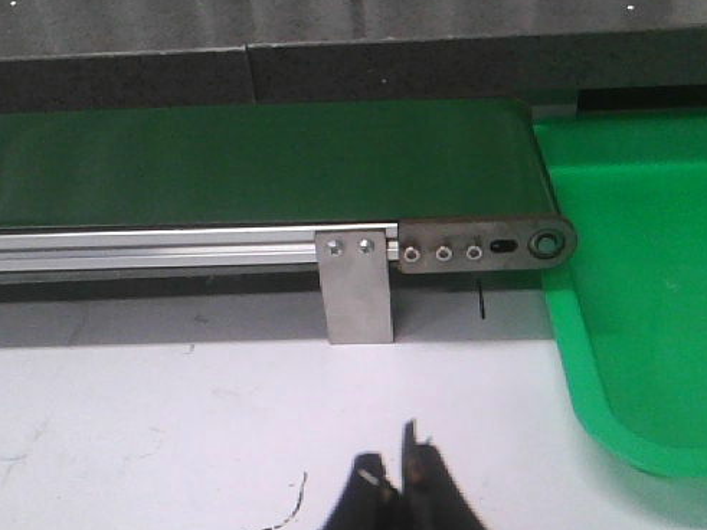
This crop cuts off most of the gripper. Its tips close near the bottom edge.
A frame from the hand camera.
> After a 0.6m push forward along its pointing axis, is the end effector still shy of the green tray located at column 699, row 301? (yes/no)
No
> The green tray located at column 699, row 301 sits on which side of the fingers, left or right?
Right
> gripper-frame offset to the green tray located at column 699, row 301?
0.160m right, 0.057m down, 0.256m forward
